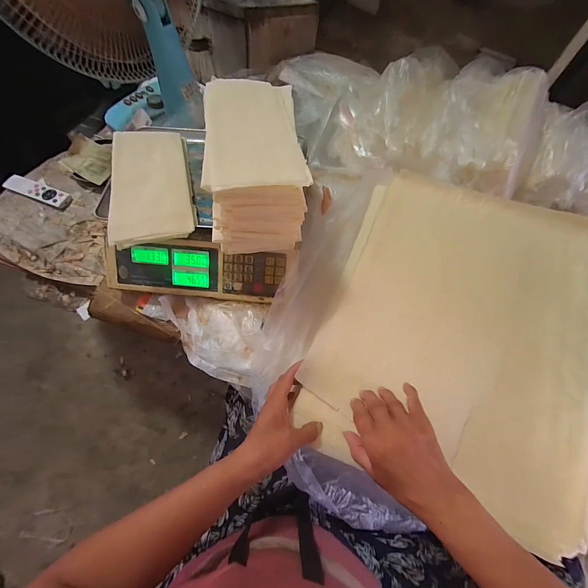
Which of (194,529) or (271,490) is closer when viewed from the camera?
(194,529)

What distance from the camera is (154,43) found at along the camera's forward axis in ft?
1.771

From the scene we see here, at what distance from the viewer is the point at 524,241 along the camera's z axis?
49.4 centimetres

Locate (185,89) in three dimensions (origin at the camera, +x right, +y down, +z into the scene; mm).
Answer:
(-227, -428, 599)

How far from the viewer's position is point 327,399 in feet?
1.270

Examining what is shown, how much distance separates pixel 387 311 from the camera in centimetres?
45.4

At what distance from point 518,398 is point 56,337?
124.5 centimetres

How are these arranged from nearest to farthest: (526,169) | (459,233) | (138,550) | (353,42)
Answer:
(138,550)
(459,233)
(526,169)
(353,42)

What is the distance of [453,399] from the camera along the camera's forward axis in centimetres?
40.0

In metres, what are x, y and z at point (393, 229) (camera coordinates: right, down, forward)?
(0.177, -0.114, 0.506)

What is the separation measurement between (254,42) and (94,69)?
14.05 inches

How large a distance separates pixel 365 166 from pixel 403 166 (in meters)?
0.085

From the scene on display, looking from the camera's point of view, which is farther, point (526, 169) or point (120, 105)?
point (120, 105)

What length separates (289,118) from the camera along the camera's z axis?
0.416 metres

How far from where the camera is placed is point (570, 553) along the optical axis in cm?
31.2

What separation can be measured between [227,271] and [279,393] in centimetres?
22.8

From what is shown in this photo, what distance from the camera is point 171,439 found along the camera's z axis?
849 mm

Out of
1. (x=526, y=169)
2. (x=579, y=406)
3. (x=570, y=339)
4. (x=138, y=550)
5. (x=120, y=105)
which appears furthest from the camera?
(x=120, y=105)

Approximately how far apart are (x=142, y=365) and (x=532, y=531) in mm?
979

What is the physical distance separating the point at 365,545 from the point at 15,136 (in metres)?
1.293

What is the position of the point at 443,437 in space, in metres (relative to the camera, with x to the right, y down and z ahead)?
(0.197, 0.190, 0.379)

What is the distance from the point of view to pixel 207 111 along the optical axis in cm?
40.1

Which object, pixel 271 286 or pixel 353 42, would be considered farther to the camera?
pixel 353 42
